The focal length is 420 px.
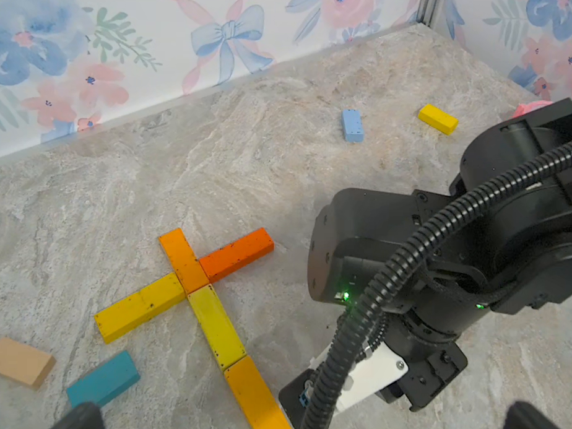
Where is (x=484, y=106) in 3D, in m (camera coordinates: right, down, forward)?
(0.360, -0.185, 0.724)

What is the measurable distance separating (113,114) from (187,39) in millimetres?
168

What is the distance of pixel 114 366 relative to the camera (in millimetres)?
426

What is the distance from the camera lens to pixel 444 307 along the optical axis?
0.842ft

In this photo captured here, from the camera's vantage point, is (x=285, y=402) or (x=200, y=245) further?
(x=200, y=245)

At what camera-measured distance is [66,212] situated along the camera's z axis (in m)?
0.551

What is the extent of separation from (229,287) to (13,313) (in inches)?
8.97

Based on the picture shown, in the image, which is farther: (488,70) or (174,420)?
(488,70)

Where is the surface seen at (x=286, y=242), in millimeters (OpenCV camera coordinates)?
(1, 32, 535)

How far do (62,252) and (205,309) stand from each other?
0.196 meters

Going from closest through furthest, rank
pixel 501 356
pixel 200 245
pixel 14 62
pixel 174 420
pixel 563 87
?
pixel 174 420
pixel 501 356
pixel 200 245
pixel 14 62
pixel 563 87

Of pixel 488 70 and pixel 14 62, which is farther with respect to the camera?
pixel 488 70

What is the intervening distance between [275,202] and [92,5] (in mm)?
360

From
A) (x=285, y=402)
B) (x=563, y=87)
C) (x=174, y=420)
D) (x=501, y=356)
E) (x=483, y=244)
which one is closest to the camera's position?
(x=483, y=244)

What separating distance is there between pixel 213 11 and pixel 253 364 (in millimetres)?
517

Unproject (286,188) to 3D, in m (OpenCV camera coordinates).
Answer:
(0.002, -0.036, 0.589)

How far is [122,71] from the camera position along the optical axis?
0.650m

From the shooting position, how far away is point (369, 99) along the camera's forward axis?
28.35 inches

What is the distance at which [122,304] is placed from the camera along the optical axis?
1.523 feet

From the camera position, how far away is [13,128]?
0.617m

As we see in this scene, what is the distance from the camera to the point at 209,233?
1.771 feet

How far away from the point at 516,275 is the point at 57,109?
65.0 centimetres

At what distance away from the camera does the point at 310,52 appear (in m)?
0.830
